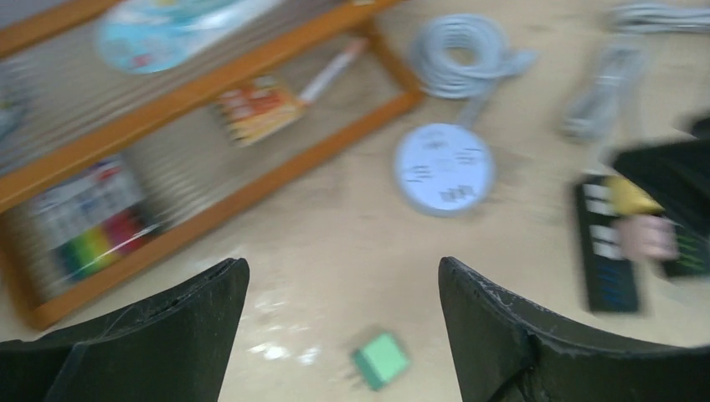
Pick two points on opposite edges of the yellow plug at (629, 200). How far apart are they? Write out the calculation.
Real size: about 6.3 cm
Edge pixels: (604, 183), (648, 213)
Size in pixels = sqrt((648 - 604)^2 + (213 - 183)^2) = 53 px
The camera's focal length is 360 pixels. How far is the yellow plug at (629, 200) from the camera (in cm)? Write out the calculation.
Distance from the camera = focal length * real size / size in pixels = 360 * 6.3 / 53 = 42.8 cm
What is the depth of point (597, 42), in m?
0.51
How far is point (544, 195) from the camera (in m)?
0.44
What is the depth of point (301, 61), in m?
0.47
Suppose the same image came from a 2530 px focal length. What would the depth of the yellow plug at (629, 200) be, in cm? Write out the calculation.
Distance from the camera = focal length * real size / size in pixels = 2530 * 6.3 / 53 = 300.7 cm
